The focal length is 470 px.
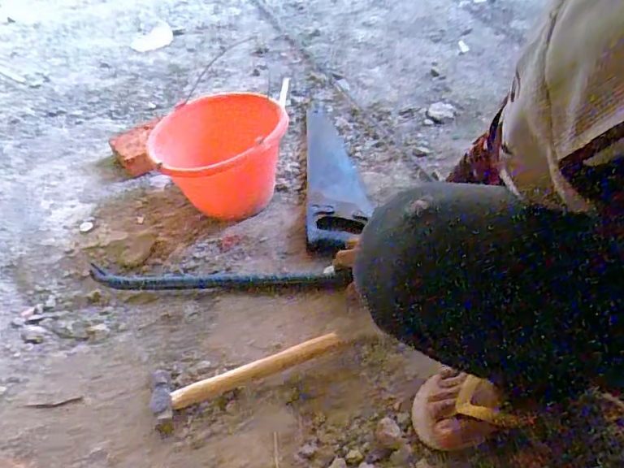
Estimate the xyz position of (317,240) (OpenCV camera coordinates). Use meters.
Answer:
(0.009, 0.010, 0.789)

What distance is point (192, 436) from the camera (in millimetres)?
588

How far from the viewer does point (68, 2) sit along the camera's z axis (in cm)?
153.9

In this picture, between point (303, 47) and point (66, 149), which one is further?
point (303, 47)

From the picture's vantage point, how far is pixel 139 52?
4.187 ft

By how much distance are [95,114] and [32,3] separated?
777 mm

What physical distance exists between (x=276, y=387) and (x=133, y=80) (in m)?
0.919

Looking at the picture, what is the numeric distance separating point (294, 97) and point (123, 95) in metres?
0.425

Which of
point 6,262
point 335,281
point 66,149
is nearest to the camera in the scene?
point 335,281

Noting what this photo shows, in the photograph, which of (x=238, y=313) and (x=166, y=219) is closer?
(x=238, y=313)

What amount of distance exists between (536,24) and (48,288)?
1377mm

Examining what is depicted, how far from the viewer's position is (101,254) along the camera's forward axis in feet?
2.667

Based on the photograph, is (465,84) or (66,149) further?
(465,84)

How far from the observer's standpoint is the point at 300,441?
1.964 feet

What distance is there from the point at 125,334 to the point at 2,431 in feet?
0.605

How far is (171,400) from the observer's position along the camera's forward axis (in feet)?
1.961

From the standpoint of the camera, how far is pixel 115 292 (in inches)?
29.44

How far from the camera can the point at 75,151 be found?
100.1cm

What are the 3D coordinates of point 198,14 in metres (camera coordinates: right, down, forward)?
(-0.343, -0.665, 1.430)

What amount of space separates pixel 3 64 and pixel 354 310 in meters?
1.233

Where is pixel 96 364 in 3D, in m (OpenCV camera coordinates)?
(-0.305, 0.185, 0.670)

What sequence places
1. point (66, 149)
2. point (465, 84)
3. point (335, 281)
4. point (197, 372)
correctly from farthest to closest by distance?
point (465, 84)
point (66, 149)
point (335, 281)
point (197, 372)

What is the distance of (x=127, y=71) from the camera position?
1234 millimetres
